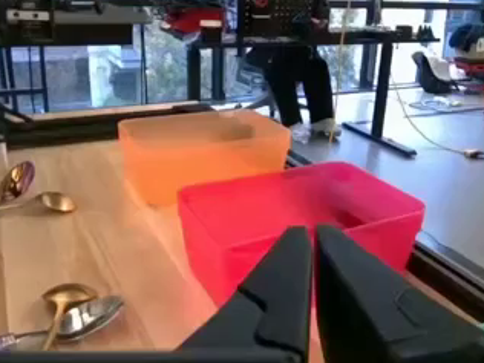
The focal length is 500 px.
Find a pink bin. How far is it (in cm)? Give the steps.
Position in the image: (241, 212)
Edge pixels: (186, 249), (422, 203)
Size in pixels = √((422 − 186)² + (249 − 203)²) = 240 px
Real size ≈ 20.1 cm
Distance = focal length × real size ÷ size in pixels = 500 × 20.1 ÷ 240 = 41.9 cm
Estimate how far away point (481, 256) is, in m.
2.136
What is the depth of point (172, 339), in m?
0.351
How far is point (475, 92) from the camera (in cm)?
490.4
